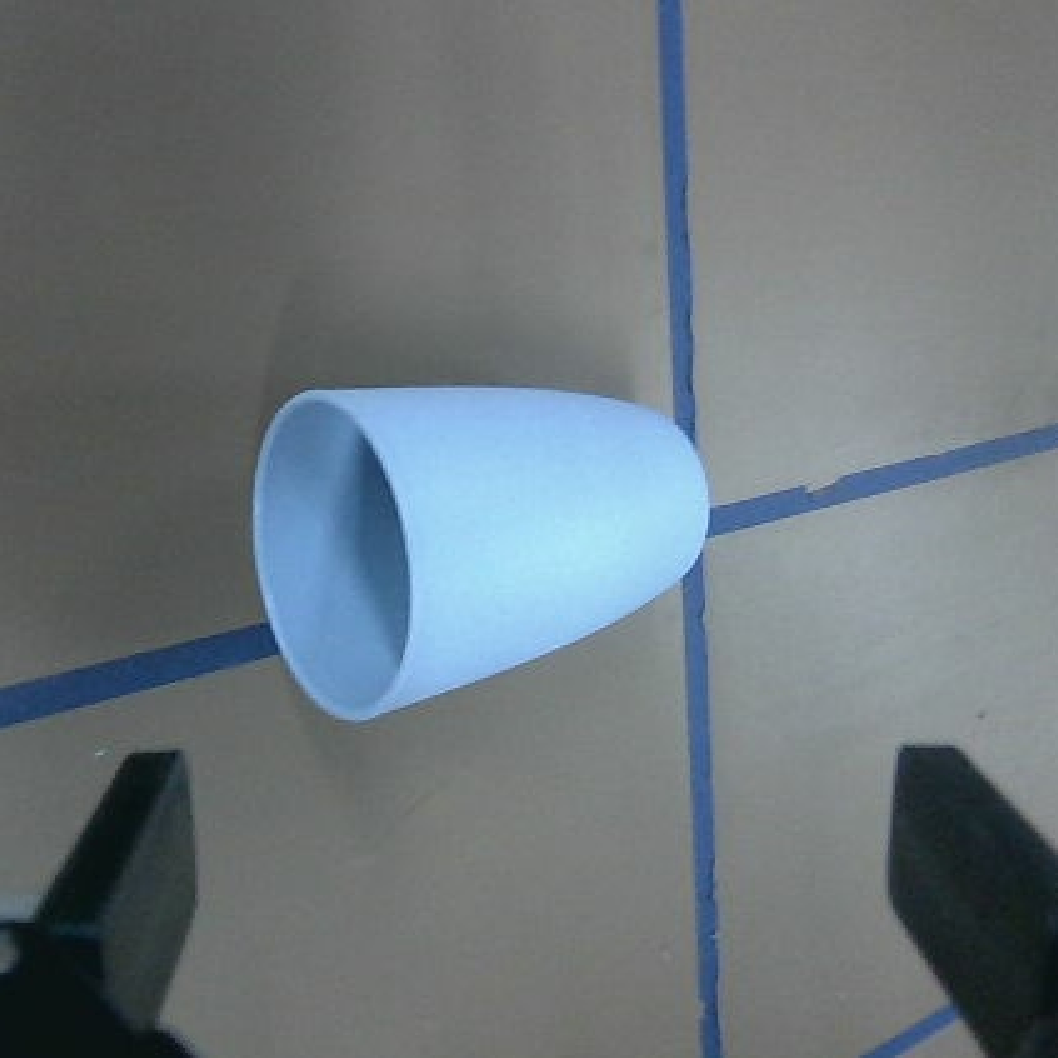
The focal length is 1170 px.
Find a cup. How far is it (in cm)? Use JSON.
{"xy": [448, 534], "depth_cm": 25.5}
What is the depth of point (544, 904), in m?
0.38
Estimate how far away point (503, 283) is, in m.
0.34
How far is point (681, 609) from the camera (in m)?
0.39
